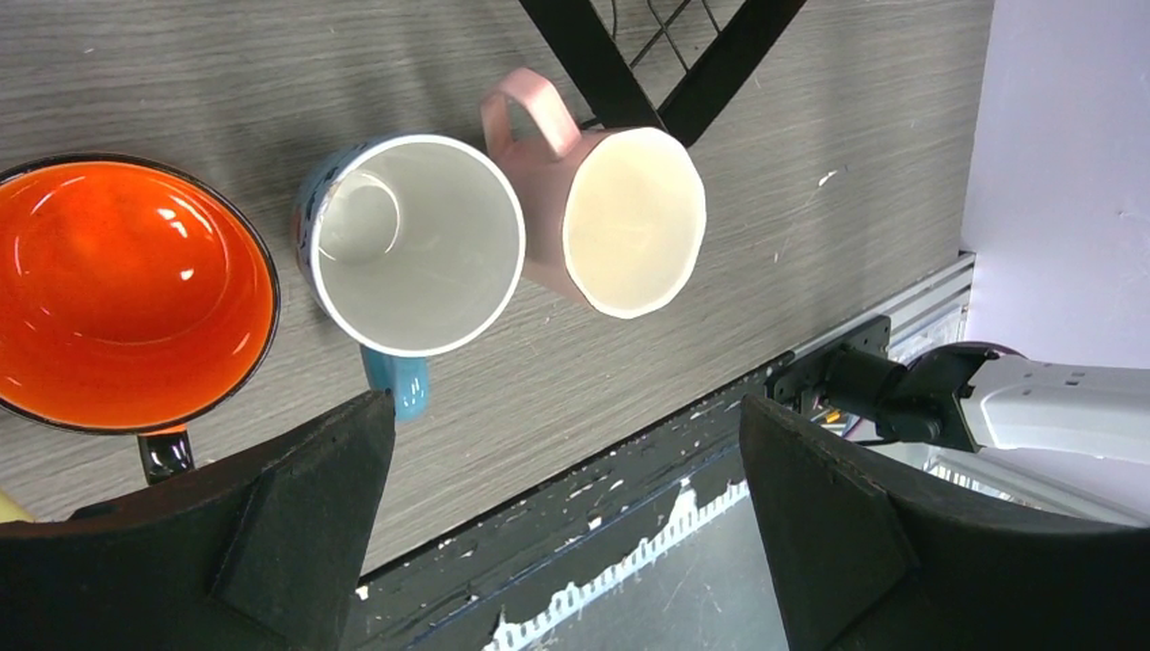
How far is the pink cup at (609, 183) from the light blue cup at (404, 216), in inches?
4.3 inches
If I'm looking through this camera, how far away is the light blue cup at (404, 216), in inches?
11.8 inches
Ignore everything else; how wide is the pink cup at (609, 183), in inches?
2.8 inches
